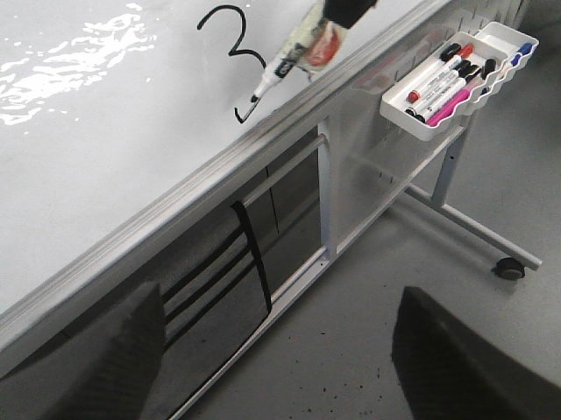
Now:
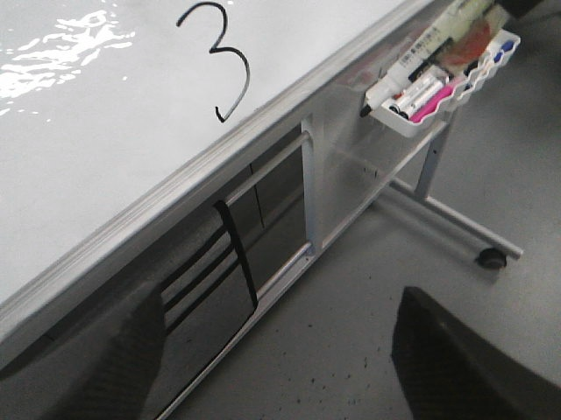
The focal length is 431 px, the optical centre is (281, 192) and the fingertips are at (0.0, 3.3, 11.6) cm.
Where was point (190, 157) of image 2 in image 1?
[210, 157]
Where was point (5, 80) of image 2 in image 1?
[36, 81]
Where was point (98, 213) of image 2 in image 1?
[120, 210]
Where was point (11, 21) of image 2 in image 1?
[41, 25]
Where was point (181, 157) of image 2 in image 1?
[202, 156]
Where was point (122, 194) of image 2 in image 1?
[143, 192]
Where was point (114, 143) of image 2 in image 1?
[137, 143]
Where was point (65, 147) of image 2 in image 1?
[91, 145]
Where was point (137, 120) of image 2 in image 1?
[159, 120]
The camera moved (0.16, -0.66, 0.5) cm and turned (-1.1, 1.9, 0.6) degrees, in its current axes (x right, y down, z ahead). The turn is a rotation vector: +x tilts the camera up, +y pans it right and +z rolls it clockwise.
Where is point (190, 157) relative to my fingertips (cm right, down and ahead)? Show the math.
Match in image 1: (210, 157)
Lens distortion: small
With the camera's turn undone = (210, 157) rotated by (1.1, -1.9, -0.6) degrees = (195, 149)
Disparity in y = 149 - 157 = -8 px, too small to triangulate
Estimated depth ≈ 33.2 cm
Right of the camera = (x - centre x) · depth / focal length = (190 - 281) · 33.2 / 431 = -7.0 cm
Down from the camera = (y - centre y) · depth / focal length = (157 - 192) · 33.2 / 431 = -2.7 cm
From the fingertips = (right, down, depth) - fingertips = (-7.0, -2.7, 33.2) - (0.0, 3.3, 11.6) = (-7.0, -6.0, 21.6) cm
Between the fingers? no
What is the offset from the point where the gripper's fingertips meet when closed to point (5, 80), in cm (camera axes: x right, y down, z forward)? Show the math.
Match in image 1: (36, 81)
Lens distortion: small
With the camera's turn undone = (36, 81) rotated by (1.1, -1.9, -0.6) degrees = (14, 73)
Disparity in x = 14 - 5 = 9 px, too small to triangulate
Estimated depth ≈ 25.9 cm
Right of the camera ≈ -16.3 cm
Down from the camera ≈ -6.6 cm
From the fingertips = (right, down, depth) - fingertips = (-16.3, -6.6, 25.9) - (0.0, 3.3, 11.6) = (-16.3, -9.9, 14.3) cm
Between the fingers? no
